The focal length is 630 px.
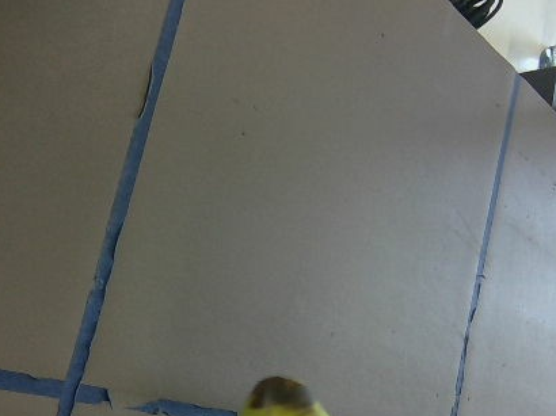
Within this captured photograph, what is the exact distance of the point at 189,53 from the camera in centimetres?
39.9

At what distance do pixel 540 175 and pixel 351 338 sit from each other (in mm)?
354

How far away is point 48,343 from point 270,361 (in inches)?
6.52

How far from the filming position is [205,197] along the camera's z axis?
0.405 metres

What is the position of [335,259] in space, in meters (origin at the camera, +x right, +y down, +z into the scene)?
(0.044, 0.040, 0.489)

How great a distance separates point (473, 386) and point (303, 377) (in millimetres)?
244

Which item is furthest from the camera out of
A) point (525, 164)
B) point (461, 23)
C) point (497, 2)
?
point (497, 2)

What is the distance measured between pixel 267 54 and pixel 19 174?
0.645ft

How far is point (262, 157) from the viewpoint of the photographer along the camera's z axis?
43.9 cm

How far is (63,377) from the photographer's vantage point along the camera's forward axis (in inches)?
13.16

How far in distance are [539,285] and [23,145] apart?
1.947 feet

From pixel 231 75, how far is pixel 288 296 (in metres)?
0.159

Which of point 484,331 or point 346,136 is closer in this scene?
point 346,136

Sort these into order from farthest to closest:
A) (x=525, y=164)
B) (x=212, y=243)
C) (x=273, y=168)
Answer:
(x=525, y=164) → (x=273, y=168) → (x=212, y=243)

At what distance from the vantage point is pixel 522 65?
0.901 m

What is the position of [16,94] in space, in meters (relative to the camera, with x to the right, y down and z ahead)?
(-0.135, -0.059, 0.324)

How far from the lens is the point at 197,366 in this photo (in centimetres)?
39.6

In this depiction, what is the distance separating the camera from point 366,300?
1.684 feet

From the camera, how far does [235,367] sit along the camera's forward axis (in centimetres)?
41.7

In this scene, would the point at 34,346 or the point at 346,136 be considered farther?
the point at 346,136

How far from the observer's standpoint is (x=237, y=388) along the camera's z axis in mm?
418

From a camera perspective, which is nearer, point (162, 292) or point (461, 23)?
point (162, 292)

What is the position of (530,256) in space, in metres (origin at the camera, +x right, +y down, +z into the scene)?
(0.277, 0.054, 0.706)
